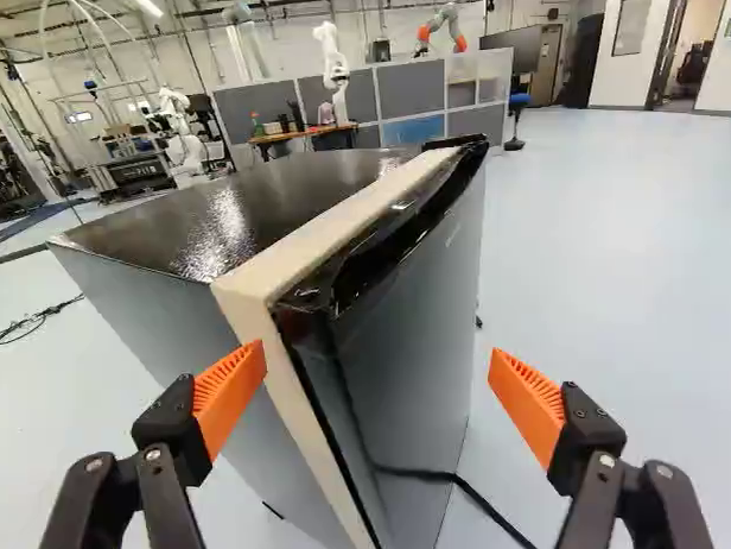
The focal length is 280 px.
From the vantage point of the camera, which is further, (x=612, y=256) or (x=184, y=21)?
(x=184, y=21)

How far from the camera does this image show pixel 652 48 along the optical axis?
5281 millimetres

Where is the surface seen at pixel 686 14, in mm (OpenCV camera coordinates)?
(6006, -4893, 4778)

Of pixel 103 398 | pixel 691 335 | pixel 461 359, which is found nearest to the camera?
pixel 461 359

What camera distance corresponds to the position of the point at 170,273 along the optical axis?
0.205m

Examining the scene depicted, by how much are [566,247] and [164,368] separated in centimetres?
201.3

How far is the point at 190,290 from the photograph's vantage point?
0.651 feet

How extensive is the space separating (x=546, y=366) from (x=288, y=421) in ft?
3.529

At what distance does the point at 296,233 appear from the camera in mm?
222

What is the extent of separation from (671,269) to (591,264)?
361 millimetres

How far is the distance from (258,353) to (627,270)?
6.264ft

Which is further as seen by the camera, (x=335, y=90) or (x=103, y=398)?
(x=335, y=90)

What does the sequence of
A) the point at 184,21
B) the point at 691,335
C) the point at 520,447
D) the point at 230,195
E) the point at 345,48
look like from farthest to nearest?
1. the point at 345,48
2. the point at 184,21
3. the point at 691,335
4. the point at 520,447
5. the point at 230,195

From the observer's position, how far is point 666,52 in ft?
16.907

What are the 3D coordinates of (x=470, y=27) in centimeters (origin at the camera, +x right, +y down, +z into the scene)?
(277.3, -648.7, 751.2)

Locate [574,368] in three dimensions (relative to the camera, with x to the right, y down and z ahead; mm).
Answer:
(763, 345, 971)

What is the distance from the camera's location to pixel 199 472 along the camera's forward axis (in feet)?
0.374

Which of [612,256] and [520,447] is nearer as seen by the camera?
[520,447]

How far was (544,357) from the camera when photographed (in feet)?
3.390

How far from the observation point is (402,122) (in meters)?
3.517

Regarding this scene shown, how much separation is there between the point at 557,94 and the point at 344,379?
11.102m

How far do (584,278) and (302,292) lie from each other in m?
1.720

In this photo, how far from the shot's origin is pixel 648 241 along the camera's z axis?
1602 mm
